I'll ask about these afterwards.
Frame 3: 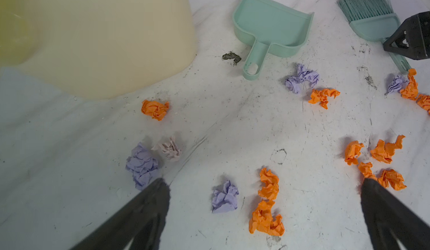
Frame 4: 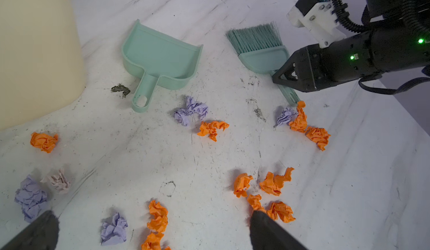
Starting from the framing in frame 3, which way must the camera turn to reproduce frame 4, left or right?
right
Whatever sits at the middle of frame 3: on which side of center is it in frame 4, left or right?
left
